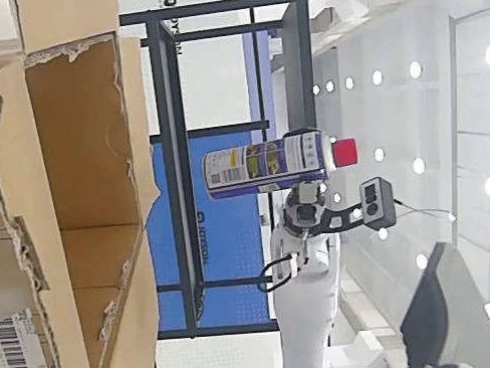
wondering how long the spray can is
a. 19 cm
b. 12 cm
a
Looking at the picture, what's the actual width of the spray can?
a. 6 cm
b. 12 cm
a
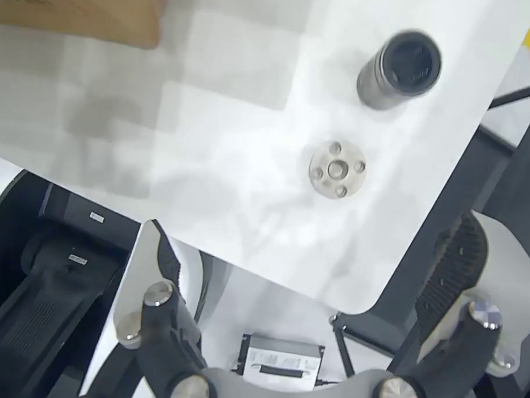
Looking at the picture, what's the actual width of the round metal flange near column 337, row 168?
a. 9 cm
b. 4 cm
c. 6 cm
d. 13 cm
c
